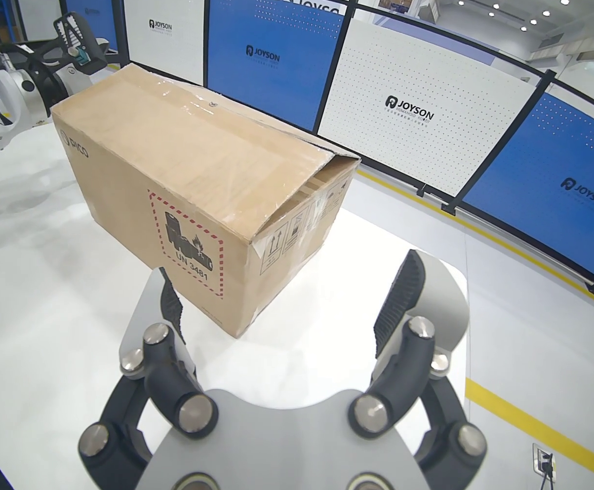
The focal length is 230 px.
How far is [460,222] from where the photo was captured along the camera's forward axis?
2.069 meters

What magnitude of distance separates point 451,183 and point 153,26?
3.575 meters

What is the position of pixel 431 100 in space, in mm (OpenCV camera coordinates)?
(1100, -1176, 1888)

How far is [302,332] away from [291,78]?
2.588m

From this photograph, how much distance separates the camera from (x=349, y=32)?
1859 millimetres

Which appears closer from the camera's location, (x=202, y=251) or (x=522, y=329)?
(x=202, y=251)

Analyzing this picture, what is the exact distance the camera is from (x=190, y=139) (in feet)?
0.725

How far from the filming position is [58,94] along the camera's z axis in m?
0.306

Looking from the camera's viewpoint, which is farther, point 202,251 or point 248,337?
point 248,337

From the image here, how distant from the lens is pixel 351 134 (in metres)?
2.301

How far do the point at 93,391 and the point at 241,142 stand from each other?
0.919 feet

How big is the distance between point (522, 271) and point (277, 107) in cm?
264.6

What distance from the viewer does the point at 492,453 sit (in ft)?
2.716

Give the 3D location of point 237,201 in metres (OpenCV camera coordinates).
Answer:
(-0.049, -0.032, 0.188)

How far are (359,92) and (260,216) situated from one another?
2386 millimetres

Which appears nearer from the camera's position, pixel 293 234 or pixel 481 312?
pixel 293 234

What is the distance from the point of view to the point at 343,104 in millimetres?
2183

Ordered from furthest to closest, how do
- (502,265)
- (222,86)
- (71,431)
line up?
(222,86) → (502,265) → (71,431)

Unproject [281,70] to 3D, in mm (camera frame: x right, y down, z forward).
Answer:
(-166, -1680, 2240)

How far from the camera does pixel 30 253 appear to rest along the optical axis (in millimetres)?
296

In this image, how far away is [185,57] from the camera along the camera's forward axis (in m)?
2.506

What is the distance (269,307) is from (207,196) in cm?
18.8

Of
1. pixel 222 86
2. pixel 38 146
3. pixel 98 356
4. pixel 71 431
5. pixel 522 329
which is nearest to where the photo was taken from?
pixel 71 431
